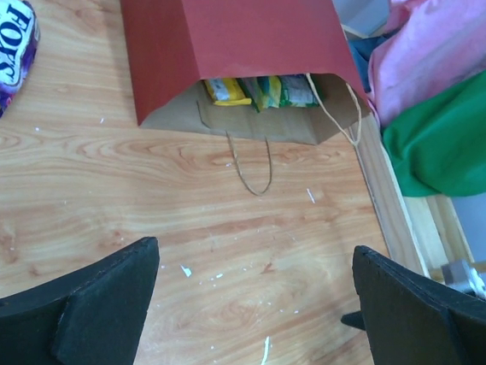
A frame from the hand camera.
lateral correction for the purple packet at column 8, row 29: left: 0.231 m
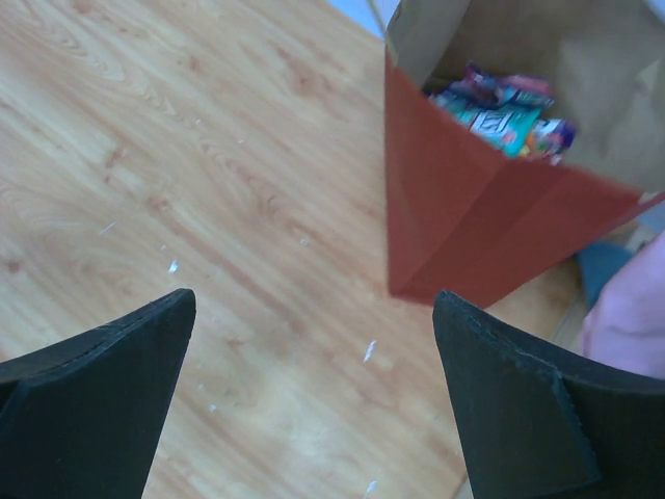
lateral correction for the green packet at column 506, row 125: right: 0.202 m
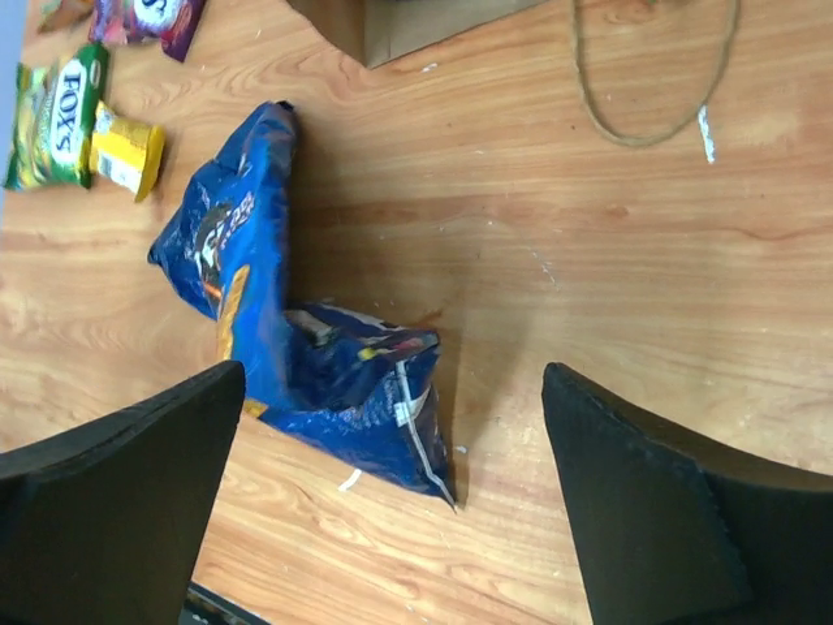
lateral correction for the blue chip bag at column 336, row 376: left: 0.023 m
